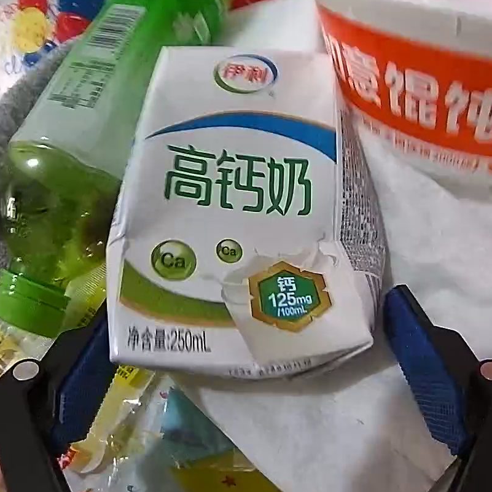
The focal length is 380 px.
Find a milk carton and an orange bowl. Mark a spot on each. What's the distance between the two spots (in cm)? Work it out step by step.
Milk carton: at (241, 206), depth ≈ 10.5 cm
Orange bowl: at (467, 70), depth ≈ 8.4 cm
Gap across the image ≈ 6.9 cm
Depth gap = 10.5 − 8.4 = 2.1 cm
Straight-line distance = √(gap across the image² + depth gap²) = √(6.9² + 2.1²) = 7.2 cm
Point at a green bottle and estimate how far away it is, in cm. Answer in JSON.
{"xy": [105, 120], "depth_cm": 13.0}
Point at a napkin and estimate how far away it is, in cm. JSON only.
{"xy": [437, 280], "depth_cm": 10.9}
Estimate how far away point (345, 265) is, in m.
0.101
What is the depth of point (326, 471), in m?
0.094
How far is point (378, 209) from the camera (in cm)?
11.7
